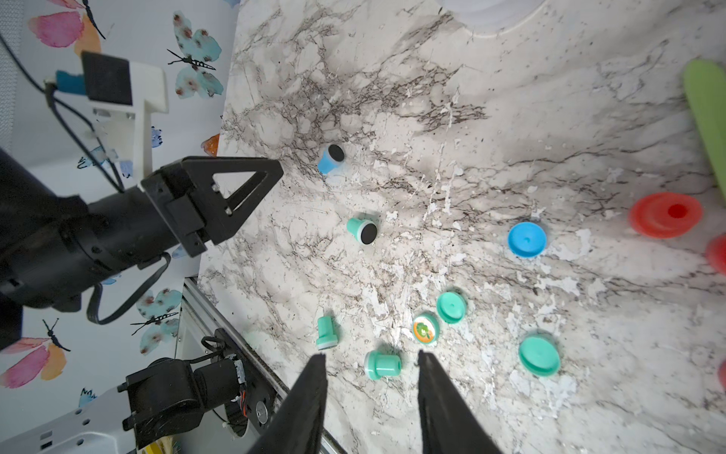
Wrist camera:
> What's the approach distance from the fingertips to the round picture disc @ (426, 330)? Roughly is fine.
About 5 in along the axis.
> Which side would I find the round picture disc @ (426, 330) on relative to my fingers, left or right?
The answer is right.
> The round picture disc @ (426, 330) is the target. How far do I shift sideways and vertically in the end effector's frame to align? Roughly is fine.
It's 2 in right and 4 in down.
